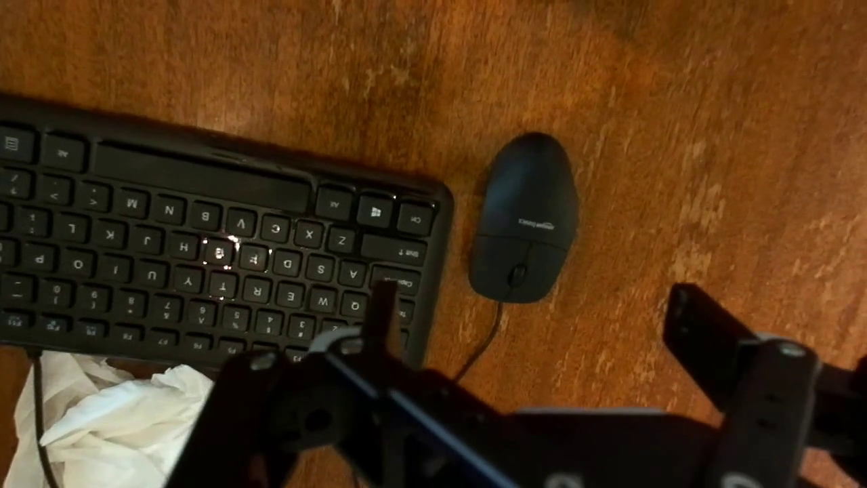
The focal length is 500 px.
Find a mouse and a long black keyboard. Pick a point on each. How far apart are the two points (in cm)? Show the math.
Mouse: pixel (532, 204), depth ≈ 28.7 cm
Long black keyboard: pixel (217, 231), depth ≈ 27.8 cm
Offset in the image plane ≈ 17.9 cm
Depth offset = 28.7 - 27.8 = 0.9 cm
Straight-line distance = sqrt(offset in the image plane^2 + depth offset^2) = sqrt(17.9^2 + 0.9^2) = 17.9 cm
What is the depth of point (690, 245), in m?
0.339
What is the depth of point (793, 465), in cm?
7.4
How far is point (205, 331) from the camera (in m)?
0.290
